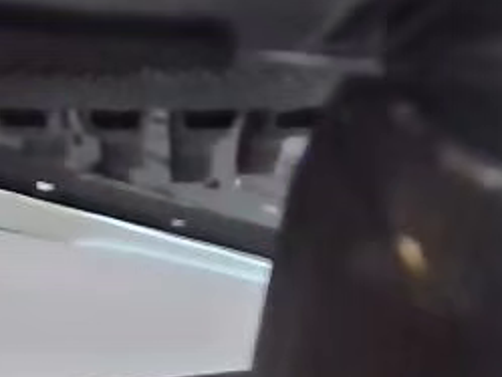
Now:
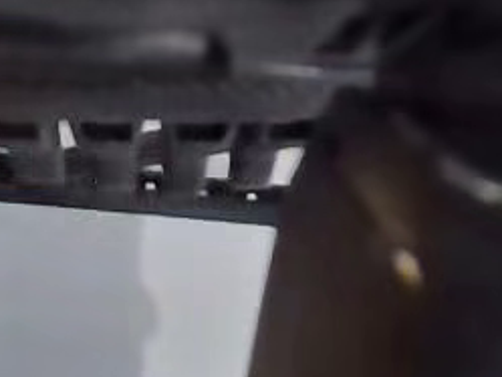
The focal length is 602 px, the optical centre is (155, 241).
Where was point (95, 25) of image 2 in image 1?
on the gripper
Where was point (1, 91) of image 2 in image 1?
on the gripper
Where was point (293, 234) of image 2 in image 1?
on the gripper
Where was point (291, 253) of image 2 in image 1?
on the gripper
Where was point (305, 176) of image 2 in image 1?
on the gripper
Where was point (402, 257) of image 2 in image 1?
on the gripper
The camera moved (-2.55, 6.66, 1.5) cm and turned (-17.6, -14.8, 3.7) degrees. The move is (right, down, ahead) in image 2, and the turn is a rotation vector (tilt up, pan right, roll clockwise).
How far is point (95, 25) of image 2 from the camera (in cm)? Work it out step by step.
Match in image 1: it moves with the camera, so can't triangulate
Depth ≈ 5.5 cm
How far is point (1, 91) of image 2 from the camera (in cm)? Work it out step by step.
Match in image 1: it moves with the camera, so can't triangulate
Depth ≈ 6.9 cm
